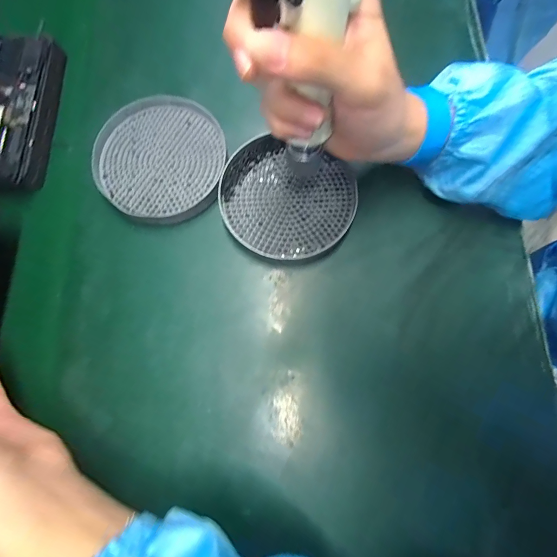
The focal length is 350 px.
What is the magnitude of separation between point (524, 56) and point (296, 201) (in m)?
0.63

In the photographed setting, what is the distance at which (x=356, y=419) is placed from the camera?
0.30m

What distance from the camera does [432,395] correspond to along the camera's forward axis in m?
0.31

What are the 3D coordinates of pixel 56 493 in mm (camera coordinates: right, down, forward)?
(-119, 115, 187)

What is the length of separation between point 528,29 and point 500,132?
0.54 m

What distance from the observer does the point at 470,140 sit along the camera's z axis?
247 millimetres

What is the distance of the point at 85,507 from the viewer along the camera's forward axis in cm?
19.0

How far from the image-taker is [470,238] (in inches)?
12.17

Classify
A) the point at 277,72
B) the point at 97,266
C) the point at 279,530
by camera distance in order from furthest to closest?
the point at 97,266 → the point at 279,530 → the point at 277,72

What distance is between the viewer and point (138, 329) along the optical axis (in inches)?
11.33

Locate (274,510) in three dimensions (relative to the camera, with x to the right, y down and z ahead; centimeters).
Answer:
(-0.3, 17.0, 25.7)

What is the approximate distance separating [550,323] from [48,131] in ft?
1.64

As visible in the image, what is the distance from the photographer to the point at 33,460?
0.20m

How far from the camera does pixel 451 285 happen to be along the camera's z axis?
0.32m

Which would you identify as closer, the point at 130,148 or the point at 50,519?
the point at 50,519

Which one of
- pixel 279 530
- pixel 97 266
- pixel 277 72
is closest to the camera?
pixel 277 72

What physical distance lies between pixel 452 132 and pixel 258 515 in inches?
12.07

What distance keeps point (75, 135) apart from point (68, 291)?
0.540 ft

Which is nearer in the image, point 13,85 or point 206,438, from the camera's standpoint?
point 206,438

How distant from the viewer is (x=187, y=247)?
31.0 cm

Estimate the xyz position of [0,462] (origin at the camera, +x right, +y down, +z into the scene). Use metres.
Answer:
(-0.148, 0.098, 0.187)

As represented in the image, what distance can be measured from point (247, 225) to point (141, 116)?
14.6cm

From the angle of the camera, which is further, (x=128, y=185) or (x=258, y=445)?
(x=128, y=185)
